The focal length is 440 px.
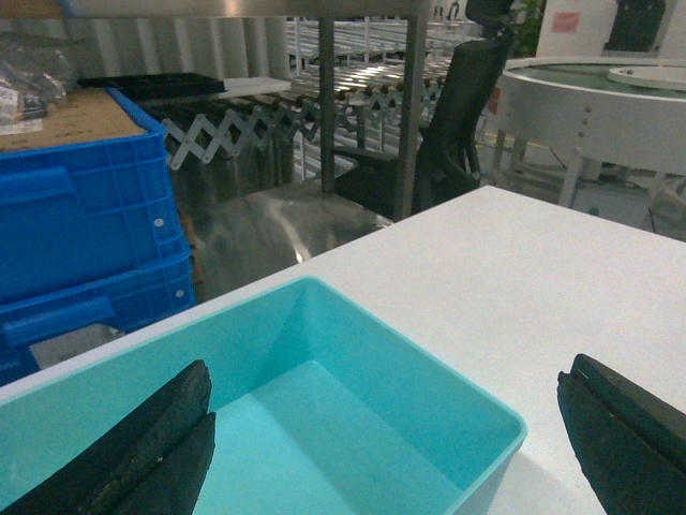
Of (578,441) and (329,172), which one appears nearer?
(578,441)

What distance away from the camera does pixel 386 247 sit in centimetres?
68.7

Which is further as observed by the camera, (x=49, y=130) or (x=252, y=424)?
(x=49, y=130)

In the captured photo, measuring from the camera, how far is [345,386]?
1.359 feet

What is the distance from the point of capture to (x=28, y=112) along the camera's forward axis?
596mm

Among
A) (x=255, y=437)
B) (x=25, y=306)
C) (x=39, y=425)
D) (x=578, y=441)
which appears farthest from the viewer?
(x=25, y=306)

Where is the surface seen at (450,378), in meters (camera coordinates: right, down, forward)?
(0.067, 0.076, 0.297)

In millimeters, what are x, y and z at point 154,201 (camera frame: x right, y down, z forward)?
(-236, -80, 514)

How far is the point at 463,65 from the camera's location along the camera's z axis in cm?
117.1

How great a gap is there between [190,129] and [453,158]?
34.38 inches

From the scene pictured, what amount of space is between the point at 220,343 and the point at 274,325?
0.053 meters

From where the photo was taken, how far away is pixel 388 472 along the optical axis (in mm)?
340

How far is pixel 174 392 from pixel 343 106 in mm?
1812

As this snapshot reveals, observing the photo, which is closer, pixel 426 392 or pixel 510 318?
pixel 426 392

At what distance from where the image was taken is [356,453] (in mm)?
356

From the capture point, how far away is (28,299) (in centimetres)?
48.0

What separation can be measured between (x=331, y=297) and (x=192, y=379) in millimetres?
298

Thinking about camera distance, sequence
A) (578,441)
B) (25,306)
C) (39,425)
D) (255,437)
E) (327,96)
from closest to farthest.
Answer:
(578,441), (39,425), (255,437), (25,306), (327,96)

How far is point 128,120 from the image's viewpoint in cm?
58.2

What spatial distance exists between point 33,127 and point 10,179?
0.210 metres

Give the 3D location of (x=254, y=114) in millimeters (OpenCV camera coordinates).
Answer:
(-345, -540, 1515)

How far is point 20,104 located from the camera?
1.931 ft

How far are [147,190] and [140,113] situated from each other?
0.161 m
